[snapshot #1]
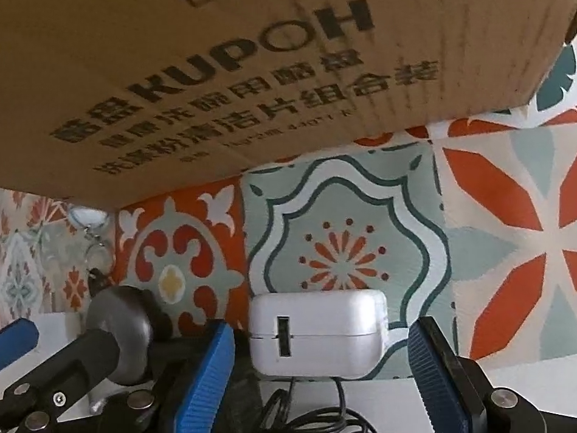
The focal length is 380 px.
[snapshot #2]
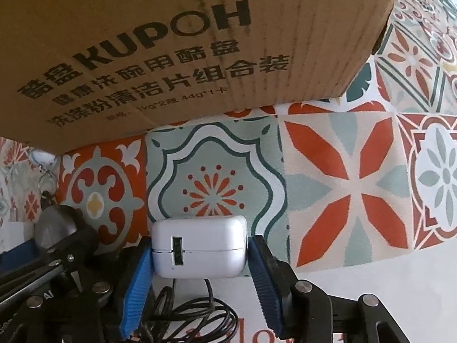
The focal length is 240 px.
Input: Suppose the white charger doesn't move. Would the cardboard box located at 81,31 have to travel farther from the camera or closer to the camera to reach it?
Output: farther
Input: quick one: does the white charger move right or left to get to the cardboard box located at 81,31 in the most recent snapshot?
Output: left
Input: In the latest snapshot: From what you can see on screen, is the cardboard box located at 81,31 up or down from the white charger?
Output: up
